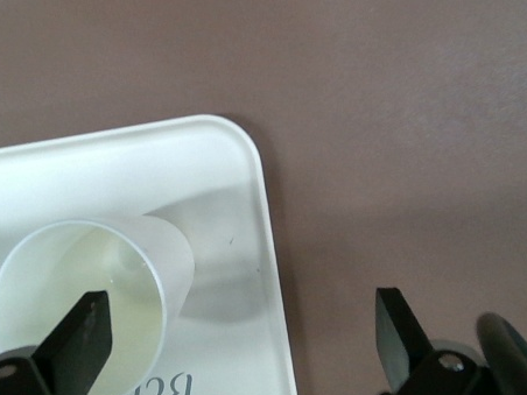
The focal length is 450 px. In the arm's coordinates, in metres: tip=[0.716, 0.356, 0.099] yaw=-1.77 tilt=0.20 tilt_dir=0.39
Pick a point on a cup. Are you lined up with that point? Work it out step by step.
Cup: pixel (141, 282)
Where the gripper would land: (270, 246)
Gap right in the picture ≈ -0.077 m
Gap up in the picture ≈ -0.023 m
Picture right, in the arm's axes = (cos(yaw), sin(yaw)) = (cos(-1.77), sin(-1.77)) = (-0.198, -0.980)
Picture up, in the arm's axes = (-sin(yaw), cos(yaw)) = (0.980, -0.198)
Move = gap right × picture right + gap up × picture up = -0.077 × (-0.198, -0.980) + (-0.023) × (0.980, -0.198) = (-0.007, 0.080) m
Target = tip + move = (0.716, 0.356) + (-0.007, 0.080) = (0.709, 0.436) m
Distance to move = √((-0.007)² + 0.080²) = 0.080 m
Lined up (within 0.02 m)? 0.080 ≥ 0.02, so no
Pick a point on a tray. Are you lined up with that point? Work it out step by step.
Tray: pixel (190, 170)
Where the gripper would land: (270, 246)
Gap right in the picture ≈ -0.047 m
Gap up in the picture ≈ 0.044 m
Picture right, in the arm's axes = (cos(yaw), sin(yaw)) = (cos(-1.77), sin(-1.77)) = (-0.198, -0.980)
Picture up, in the arm's axes = (-sin(yaw), cos(yaw)) = (0.980, -0.198)
Move = gap right × picture right + gap up × picture up = -0.047 × (-0.198, -0.980) + 0.044 × (0.980, -0.198) = (0.052, 0.037) m
Target = tip + move = (0.716, 0.356) + (0.052, 0.037) = (0.768, 0.393) m
Distance to move = √(0.052² + 0.037²) = 0.064 m
Lined up (within 0.02 m)? 0.064 ≥ 0.02, so no
